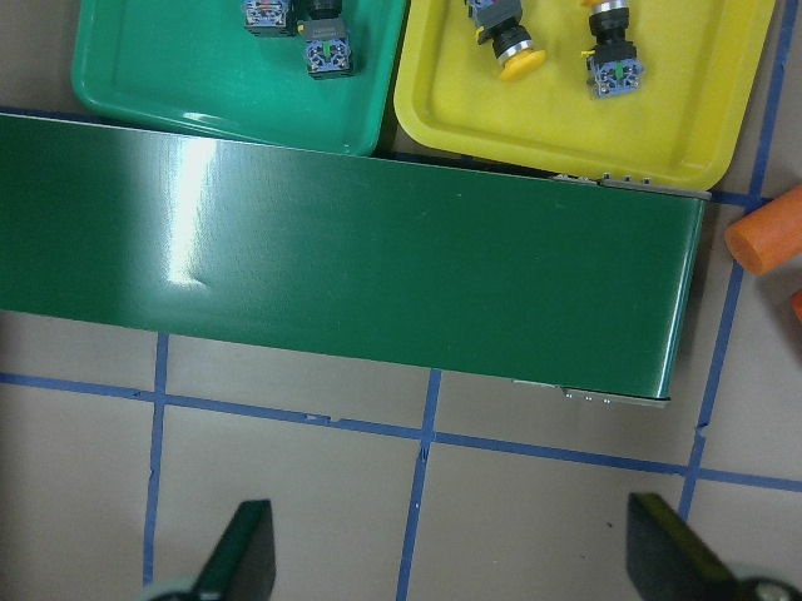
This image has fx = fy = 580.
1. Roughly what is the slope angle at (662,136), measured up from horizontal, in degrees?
1
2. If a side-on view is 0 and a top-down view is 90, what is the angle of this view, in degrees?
80
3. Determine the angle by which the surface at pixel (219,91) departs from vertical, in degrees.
88
